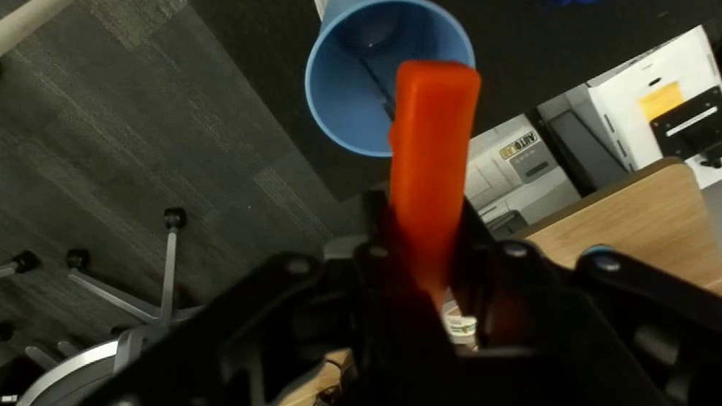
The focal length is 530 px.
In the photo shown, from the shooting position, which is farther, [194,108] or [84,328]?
[84,328]

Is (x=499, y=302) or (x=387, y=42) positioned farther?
(x=387, y=42)

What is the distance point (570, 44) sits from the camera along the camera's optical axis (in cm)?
39.7

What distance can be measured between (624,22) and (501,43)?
84 mm

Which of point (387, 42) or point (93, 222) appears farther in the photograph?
point (93, 222)

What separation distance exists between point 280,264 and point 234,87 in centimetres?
131.4

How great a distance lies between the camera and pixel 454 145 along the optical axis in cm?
13.7

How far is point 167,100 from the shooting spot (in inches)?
53.98

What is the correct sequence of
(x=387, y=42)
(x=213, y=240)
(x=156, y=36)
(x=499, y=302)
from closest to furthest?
(x=499, y=302), (x=387, y=42), (x=156, y=36), (x=213, y=240)

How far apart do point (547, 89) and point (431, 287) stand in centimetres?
31.6

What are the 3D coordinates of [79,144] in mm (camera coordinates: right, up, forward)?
(-783, 164, 1432)

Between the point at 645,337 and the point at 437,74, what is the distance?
74 millimetres

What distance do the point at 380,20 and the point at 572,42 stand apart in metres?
0.140

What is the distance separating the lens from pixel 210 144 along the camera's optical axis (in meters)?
1.445

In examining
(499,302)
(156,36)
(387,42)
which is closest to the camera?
(499,302)

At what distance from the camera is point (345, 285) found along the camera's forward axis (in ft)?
0.402

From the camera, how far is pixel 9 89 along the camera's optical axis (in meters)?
1.337

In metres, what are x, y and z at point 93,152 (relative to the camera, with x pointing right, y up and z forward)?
(-0.750, 0.143, 1.448)

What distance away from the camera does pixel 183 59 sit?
1311 mm

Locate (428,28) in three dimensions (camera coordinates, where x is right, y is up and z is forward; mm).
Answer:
(39, 102, 313)

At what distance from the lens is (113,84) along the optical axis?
1.341m

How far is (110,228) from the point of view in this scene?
5.223 ft
